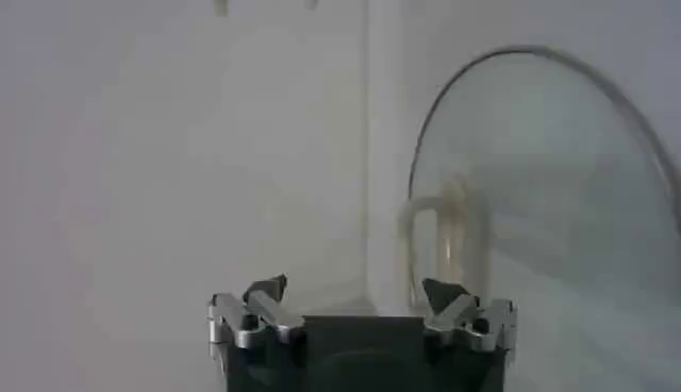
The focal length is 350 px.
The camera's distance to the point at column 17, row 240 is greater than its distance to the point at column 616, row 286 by 329 millimetres.
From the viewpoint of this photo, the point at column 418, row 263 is 405 millimetres away.
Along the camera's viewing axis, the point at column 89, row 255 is 542 millimetres out.
